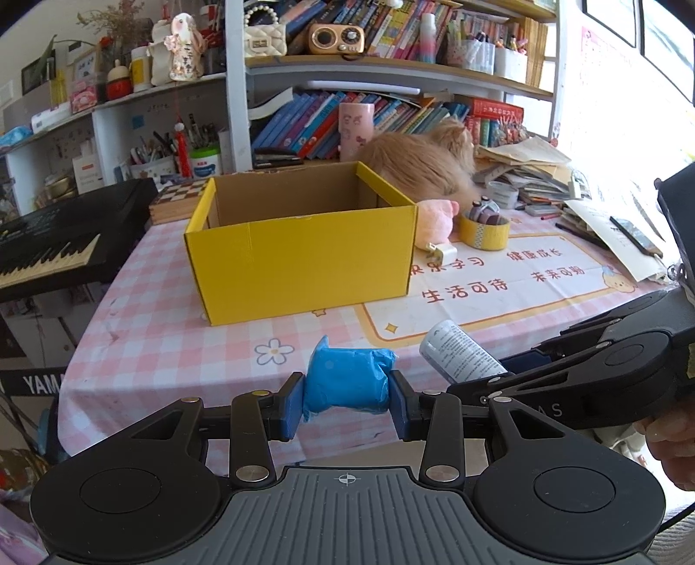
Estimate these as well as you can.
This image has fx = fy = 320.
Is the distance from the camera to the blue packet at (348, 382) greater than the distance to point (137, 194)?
no
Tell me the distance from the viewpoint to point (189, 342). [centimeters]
32.0
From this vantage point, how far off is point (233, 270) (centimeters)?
30.9
